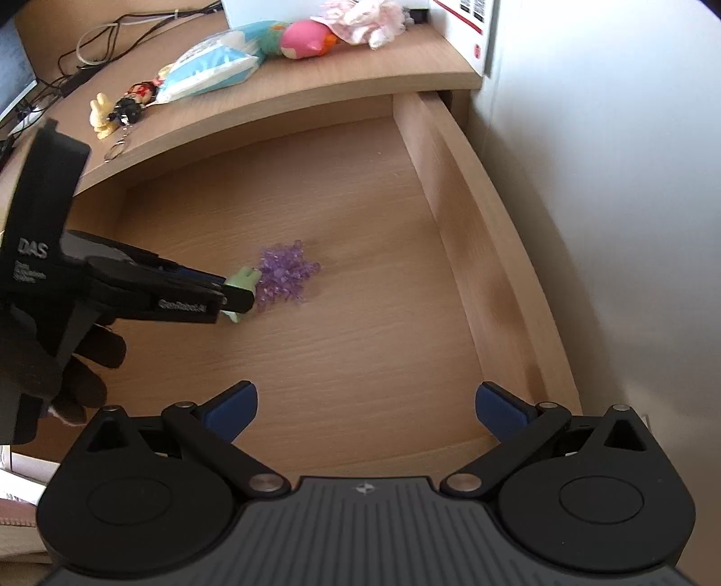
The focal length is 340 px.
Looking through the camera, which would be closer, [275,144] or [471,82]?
[471,82]

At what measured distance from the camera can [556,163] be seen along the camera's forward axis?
16.5 cm

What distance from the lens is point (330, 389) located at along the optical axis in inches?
7.97

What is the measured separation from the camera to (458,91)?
0.776 ft

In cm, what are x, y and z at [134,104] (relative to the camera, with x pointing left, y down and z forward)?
(20.6, -18.1, 20.4)

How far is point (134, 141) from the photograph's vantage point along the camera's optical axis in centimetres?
20.3

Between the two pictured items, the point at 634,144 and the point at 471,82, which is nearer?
the point at 634,144

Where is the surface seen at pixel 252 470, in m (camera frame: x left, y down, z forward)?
(0.023, 0.033, 0.059)

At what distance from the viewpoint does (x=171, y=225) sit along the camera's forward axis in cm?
28.2

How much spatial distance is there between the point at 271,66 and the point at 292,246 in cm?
16.5

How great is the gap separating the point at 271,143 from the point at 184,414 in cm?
30.7

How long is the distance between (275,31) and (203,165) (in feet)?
0.532

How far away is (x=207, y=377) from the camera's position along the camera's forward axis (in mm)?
211

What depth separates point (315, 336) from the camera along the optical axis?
0.216m

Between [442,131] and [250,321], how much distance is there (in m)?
0.188

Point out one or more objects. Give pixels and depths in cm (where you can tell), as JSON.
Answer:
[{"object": "pink cloth", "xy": [365, 16]}, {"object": "pink toy", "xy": [306, 39], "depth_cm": 20.6}, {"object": "bunny", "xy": [243, 279]}, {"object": "snowflake", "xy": [288, 274], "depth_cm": 23.7}, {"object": "white wall", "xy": [608, 180], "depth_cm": 12.4}, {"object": "tissue pack", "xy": [211, 63], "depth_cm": 18.3}]

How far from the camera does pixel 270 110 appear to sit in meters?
0.209
